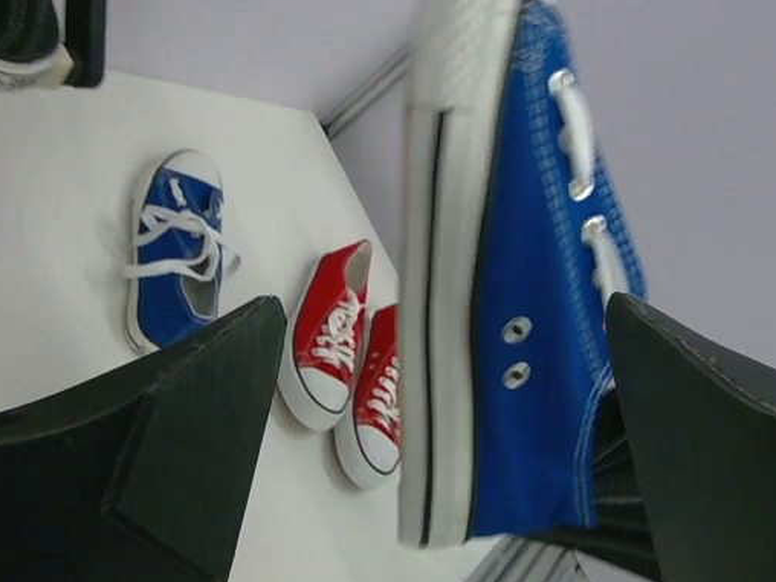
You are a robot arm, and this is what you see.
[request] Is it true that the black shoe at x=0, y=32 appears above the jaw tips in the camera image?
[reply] Yes.
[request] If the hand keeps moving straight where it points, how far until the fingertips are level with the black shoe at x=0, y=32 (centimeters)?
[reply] For the fingertips to be even with the black shoe at x=0, y=32, the arm must advance 15.3 cm.
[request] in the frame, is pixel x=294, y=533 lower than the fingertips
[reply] Yes.
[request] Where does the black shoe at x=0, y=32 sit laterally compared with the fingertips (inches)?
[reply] The off-center distance of the black shoe at x=0, y=32 from the gripper centerline is 7.8 in left.
